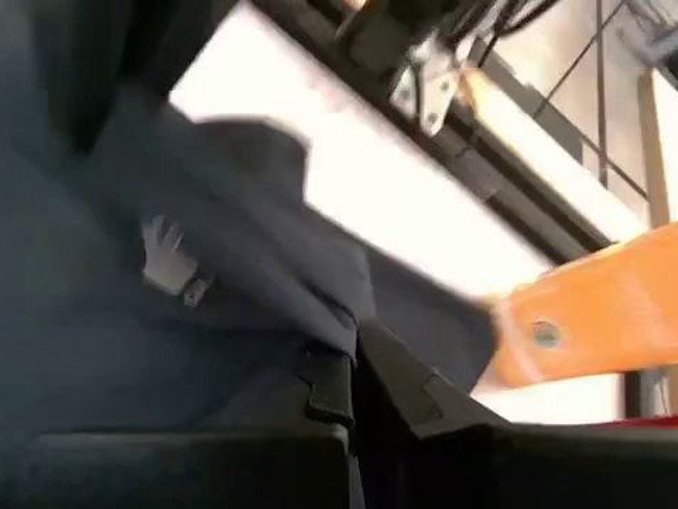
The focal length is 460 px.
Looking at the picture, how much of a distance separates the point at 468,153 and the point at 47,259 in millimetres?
376

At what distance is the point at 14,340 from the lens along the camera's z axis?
0.497ft

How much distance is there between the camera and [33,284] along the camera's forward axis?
6.27 inches

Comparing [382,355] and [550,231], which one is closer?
[382,355]

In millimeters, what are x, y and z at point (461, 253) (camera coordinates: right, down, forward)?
(102, -1, 396)

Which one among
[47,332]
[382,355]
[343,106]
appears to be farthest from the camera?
[343,106]

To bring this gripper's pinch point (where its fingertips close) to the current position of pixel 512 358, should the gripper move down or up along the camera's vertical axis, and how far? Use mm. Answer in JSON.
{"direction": "down", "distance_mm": 52}

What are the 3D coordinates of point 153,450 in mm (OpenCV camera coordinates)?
(-14, 15, 33)

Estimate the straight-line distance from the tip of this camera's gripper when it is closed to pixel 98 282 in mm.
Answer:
110

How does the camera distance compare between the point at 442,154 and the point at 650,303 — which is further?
the point at 442,154

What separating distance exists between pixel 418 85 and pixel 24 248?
0.321m

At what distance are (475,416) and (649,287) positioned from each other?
0.787 ft

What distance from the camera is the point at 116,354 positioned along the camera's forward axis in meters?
0.163

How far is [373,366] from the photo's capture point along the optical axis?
3.06 inches

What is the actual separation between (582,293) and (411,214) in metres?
0.142

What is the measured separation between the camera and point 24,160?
0.549 feet

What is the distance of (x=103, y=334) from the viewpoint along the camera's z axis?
16.4 cm

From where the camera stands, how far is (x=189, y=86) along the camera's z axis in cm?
29.7

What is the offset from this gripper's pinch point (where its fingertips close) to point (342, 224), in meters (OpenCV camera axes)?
(0.001, -0.041, 0.221)

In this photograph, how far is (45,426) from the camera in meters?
0.147

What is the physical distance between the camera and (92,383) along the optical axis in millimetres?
157

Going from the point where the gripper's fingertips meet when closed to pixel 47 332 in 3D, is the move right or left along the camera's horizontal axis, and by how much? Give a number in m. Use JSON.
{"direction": "left", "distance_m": 0.106}

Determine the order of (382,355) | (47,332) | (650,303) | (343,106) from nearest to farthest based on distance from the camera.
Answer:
(382,355)
(47,332)
(650,303)
(343,106)

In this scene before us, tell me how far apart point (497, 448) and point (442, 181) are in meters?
0.394

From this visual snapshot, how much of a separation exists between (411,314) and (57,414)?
222mm

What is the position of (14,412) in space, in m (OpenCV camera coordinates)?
(-0.110, 0.054, 0.145)

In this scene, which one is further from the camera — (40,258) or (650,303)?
(650,303)
